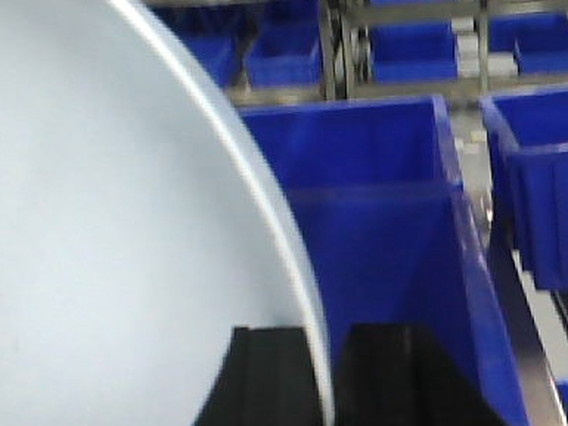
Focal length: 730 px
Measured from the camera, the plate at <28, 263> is 168 mm away.
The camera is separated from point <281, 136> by 1012 mm.
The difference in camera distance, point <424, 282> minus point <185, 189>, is 521 mm.
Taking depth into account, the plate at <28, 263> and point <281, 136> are 854 mm apart.
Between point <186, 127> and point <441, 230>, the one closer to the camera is point <186, 127>.
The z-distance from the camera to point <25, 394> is 173 mm.
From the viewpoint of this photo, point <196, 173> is 141 mm away.
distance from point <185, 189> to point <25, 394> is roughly 66 mm
